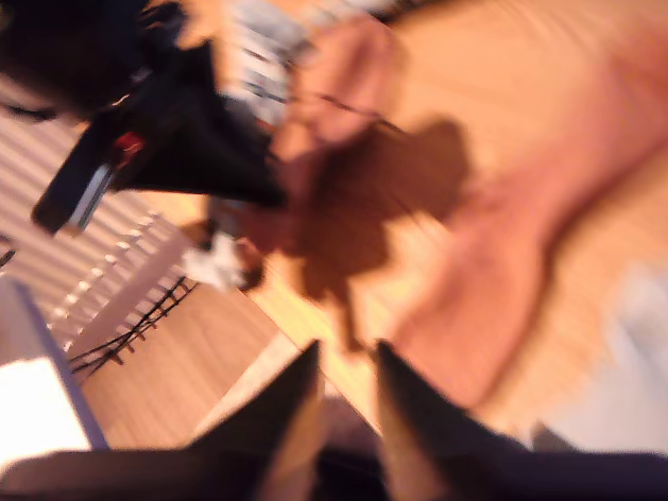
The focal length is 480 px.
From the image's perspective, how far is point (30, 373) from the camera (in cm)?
37.8

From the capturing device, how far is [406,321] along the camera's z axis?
0.917 ft

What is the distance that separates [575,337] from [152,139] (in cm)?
22.0

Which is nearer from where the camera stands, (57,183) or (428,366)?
(57,183)

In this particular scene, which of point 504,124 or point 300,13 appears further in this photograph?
point 300,13

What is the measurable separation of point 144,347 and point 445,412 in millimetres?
1404

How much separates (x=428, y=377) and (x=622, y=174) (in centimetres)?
15.9

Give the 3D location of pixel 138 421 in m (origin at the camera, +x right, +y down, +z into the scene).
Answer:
(-0.502, 0.441, 1.246)

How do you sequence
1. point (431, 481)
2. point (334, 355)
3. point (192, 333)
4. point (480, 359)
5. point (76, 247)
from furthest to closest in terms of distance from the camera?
point (192, 333)
point (76, 247)
point (334, 355)
point (480, 359)
point (431, 481)

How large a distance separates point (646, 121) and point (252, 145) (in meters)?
0.229

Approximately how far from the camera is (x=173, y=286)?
4.665 ft

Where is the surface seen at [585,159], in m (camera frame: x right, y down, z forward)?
(0.149, -0.054, 0.286)

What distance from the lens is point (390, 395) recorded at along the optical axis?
10.3 centimetres

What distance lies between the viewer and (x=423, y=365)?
10.27 inches

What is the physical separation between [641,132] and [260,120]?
0.833ft

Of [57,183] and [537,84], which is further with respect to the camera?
[537,84]

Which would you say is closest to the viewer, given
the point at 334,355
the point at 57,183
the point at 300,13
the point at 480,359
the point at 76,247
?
the point at 57,183

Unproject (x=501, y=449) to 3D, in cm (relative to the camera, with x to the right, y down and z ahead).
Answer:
(2.6, 3.1, 7.5)

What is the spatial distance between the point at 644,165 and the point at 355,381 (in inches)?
8.03

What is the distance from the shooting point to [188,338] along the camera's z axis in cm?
131.7

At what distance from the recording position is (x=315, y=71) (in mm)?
381

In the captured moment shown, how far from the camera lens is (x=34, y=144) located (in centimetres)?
95.4

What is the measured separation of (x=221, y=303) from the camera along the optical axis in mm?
1329
